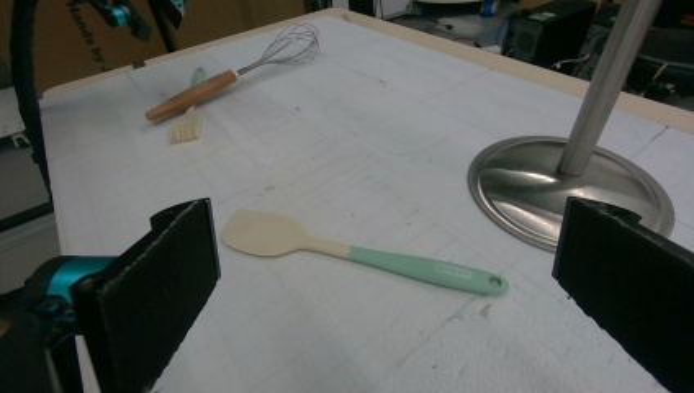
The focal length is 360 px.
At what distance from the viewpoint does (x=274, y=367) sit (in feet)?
0.658

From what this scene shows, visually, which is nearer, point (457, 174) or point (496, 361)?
point (496, 361)

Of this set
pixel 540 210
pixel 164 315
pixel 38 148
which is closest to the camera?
pixel 164 315

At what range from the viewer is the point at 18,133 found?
5.405 ft

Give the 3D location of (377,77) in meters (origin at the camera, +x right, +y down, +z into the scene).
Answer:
(0.040, -0.157, 0.473)

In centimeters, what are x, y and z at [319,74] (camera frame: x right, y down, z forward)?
(-3.8, -16.9, 49.7)

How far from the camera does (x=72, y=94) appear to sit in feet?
1.687

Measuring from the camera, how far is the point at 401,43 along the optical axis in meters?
0.561

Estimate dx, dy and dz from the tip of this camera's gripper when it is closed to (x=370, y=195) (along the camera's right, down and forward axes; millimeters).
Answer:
(11, -7, 190)

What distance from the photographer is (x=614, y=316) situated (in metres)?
0.072

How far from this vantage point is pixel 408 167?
326 mm

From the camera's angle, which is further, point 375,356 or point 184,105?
point 184,105

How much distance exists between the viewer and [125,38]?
5.464 feet

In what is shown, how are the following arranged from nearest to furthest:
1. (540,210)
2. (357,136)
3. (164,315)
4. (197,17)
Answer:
(164,315), (540,210), (357,136), (197,17)

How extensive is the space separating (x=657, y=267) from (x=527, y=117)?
351 mm

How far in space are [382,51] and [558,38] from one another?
1.345 meters

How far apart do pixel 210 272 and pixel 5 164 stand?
2.064 m

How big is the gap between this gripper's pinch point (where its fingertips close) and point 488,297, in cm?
14.8

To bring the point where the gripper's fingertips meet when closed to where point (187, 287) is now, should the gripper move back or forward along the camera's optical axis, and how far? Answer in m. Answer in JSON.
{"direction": "back", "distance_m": 0.039}

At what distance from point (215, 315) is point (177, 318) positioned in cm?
17.4

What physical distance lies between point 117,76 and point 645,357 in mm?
675

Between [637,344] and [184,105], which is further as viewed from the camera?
[184,105]

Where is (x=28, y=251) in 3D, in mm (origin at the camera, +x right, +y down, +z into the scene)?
(-1029, 180, 1141)

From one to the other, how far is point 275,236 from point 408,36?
1.533 feet

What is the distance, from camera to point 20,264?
43.54 inches

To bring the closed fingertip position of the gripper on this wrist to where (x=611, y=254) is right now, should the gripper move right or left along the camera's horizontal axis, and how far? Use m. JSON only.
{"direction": "right", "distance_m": 0.045}

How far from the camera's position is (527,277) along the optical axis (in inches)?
9.08
